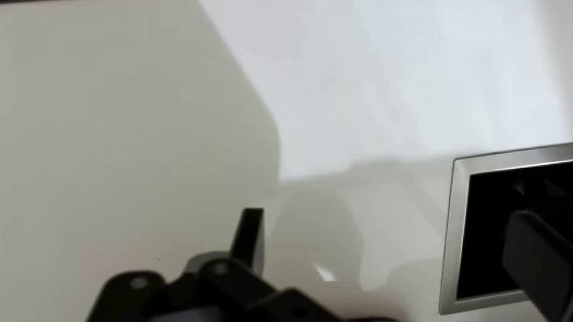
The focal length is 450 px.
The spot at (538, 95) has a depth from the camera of 39.2 cm.
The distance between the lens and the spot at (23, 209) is 36.6 cm.
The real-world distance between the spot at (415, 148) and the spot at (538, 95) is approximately 11.8 cm.
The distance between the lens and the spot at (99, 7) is 31.4 cm.
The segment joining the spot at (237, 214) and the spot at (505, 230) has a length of 27.3 cm.
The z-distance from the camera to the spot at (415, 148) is 39.6 cm.
